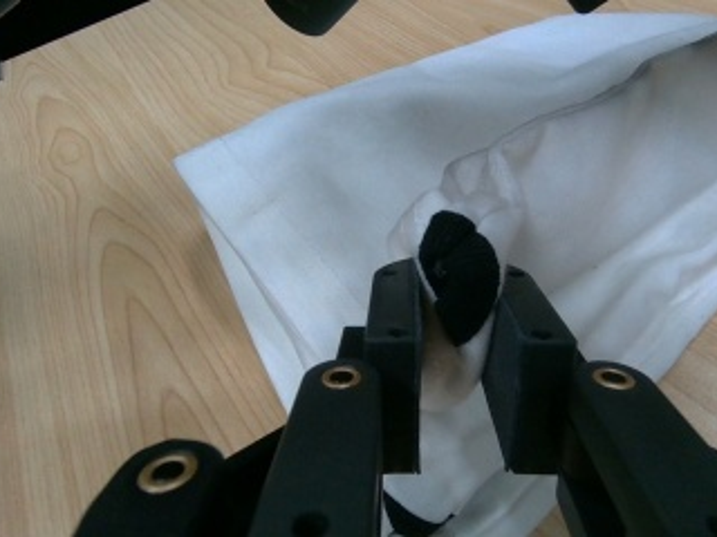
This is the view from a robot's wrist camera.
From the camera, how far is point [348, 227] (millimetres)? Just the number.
179

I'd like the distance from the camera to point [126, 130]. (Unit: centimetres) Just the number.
28

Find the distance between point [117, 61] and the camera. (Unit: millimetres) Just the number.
352

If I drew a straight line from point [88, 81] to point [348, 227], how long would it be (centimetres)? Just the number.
26

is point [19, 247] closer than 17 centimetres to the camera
no

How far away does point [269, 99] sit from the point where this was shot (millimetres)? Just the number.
271

